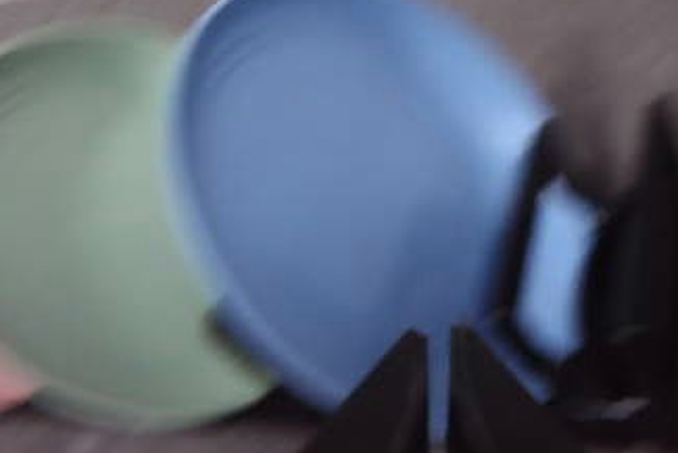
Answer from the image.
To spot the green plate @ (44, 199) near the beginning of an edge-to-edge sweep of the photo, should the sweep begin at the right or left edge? Left.
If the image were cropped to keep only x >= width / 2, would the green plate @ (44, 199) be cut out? Yes.
